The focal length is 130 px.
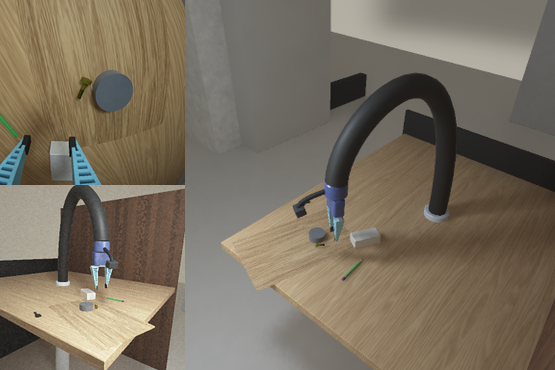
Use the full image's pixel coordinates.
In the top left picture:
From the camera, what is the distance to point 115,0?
14.1cm

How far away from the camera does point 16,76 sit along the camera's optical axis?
0.496 feet

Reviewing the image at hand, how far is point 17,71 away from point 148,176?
1.469 ft

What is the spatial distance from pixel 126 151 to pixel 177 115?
132mm

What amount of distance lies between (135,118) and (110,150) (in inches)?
3.10

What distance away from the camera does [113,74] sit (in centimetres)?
15.5

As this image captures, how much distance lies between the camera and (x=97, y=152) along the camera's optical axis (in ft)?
0.765

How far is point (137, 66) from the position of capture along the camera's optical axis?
18.1cm

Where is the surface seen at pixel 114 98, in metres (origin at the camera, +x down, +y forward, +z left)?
(0.009, 0.168, -0.029)

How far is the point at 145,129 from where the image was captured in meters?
0.234

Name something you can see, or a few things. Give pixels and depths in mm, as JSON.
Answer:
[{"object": "bolt", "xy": [83, 86], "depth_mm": 165}, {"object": "cylinder", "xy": [112, 90], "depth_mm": 163}, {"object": "block", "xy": [60, 161], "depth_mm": 184}, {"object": "pencil", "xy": [1, 118], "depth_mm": 164}]

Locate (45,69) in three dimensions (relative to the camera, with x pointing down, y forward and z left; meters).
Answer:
(-0.029, 0.156, 0.060)

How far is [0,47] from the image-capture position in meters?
0.132

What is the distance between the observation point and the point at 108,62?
0.558 feet

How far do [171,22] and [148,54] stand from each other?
2.98 inches
